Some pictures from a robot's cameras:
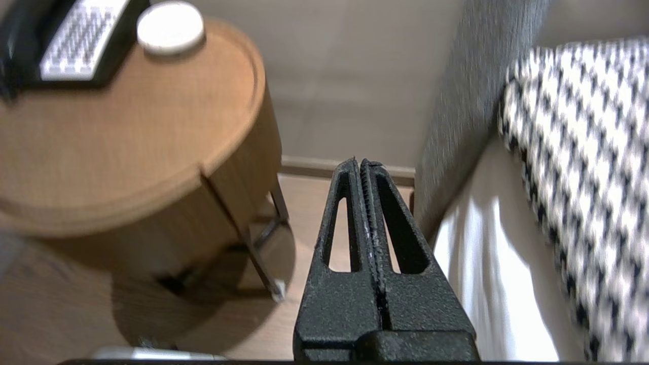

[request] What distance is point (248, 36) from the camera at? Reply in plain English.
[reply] I'd say 604 millimetres.
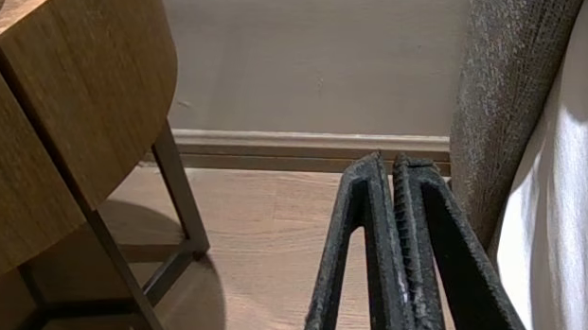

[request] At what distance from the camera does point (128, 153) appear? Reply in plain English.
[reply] It's 458 millimetres away.
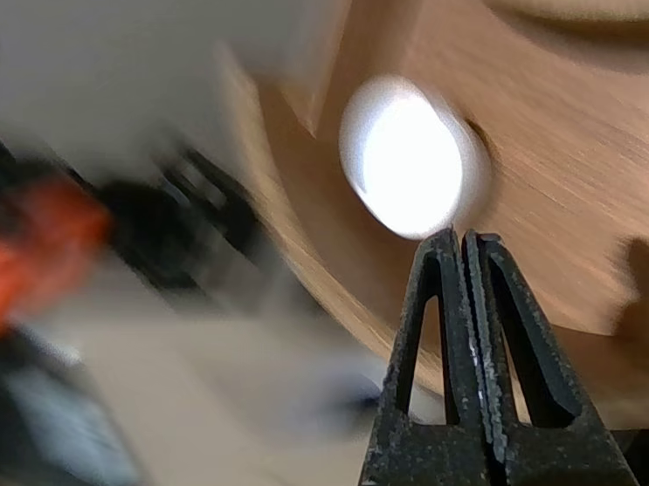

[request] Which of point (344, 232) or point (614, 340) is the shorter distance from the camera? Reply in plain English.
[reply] Point (614, 340) sits closer.
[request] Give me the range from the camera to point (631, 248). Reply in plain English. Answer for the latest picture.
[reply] That's 301 millimetres.
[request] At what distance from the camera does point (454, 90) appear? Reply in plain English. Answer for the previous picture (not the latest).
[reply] I'd estimate 760 millimetres.
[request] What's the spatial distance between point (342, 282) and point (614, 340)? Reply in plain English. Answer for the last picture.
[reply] Close to 163 millimetres.
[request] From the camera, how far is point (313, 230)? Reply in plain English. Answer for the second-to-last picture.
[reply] It's 937 millimetres away.
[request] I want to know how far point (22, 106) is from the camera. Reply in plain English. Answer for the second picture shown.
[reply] 372 millimetres.
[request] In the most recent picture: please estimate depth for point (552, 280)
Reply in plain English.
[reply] It's roughly 337 millimetres from the lens.
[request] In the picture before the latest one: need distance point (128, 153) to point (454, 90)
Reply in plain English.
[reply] Looks like 451 millimetres.
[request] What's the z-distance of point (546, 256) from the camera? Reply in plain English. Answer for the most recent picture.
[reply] Around 339 millimetres.
